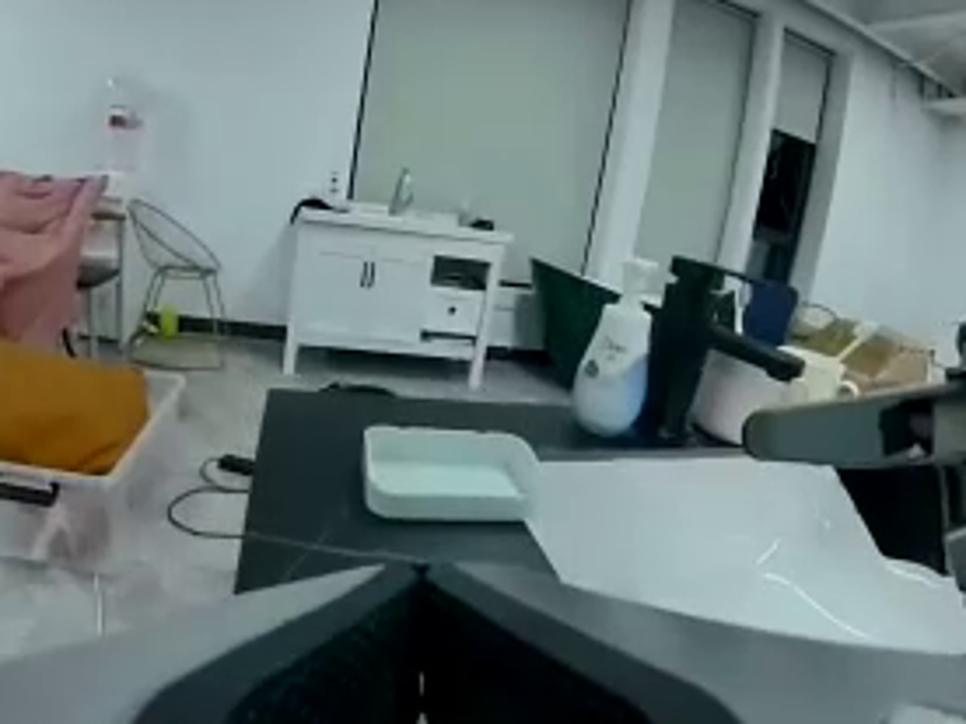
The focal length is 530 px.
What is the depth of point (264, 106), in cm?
261.0
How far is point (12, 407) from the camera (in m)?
1.107
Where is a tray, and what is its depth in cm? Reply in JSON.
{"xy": [442, 470], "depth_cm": 38.3}
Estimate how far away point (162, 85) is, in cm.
246.8
